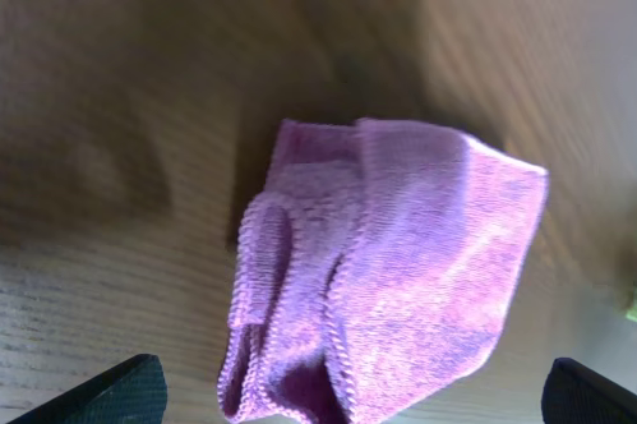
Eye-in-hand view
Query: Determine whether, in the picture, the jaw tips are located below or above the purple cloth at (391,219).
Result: In the picture, the jaw tips are below the purple cloth at (391,219).
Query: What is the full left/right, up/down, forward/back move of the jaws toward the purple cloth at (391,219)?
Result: 1.4 centimeters right, 1.8 centimeters up and 4.9 centimeters forward to get there.
